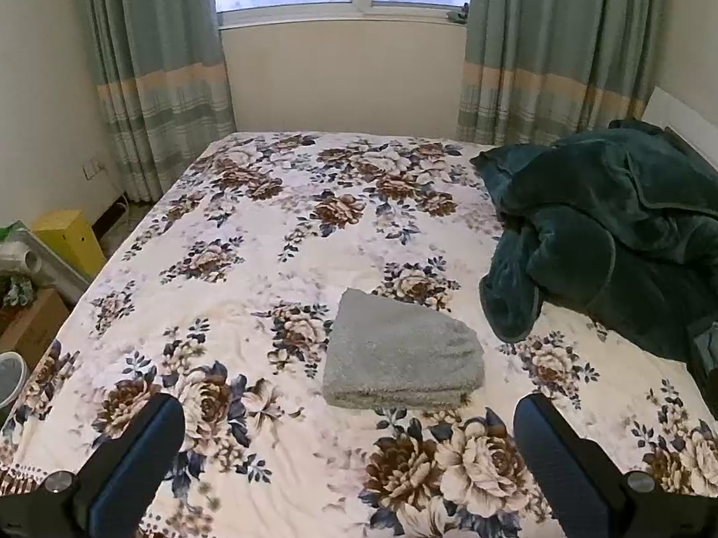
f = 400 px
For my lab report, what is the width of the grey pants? 32.4cm
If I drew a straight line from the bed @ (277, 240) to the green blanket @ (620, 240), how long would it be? 94.5cm
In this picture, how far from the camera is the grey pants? 78.0cm
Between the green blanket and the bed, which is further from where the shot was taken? the bed
